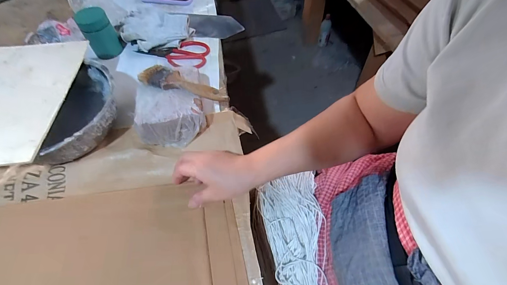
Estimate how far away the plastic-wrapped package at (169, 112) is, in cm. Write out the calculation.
Opposite edges: (134, 117), (205, 117)
Actual size parallel to the image plane ≈ 13.0 cm
Size in the image = 205 - 134 = 71 px
Focal length ≈ 250 px
Distance from the camera = focal length · actual size / size in the image = 250 · 13.0 / 71 = 45.8 cm
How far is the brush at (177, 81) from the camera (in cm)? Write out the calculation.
Opposite edges: (137, 75), (228, 96)
Actual size parallel to the image plane ≈ 16.3 cm
Size in the image = √((228 - 137)² + (96 - 75)²) = 93 px
Distance from the camera = focal length · actual size / size in the image = 250 · 16.3 / 93 = 43.8 cm
